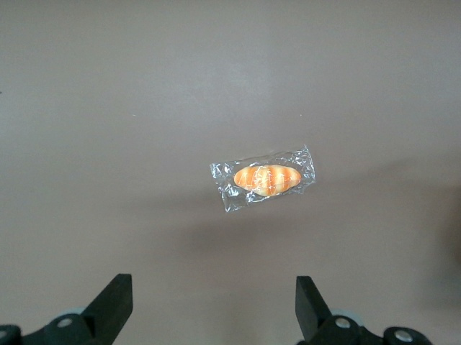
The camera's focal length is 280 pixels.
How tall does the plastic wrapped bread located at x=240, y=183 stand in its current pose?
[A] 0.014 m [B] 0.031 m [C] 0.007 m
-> B
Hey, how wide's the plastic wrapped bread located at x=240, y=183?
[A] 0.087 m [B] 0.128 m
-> A
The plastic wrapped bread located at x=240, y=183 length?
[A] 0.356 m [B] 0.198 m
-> B
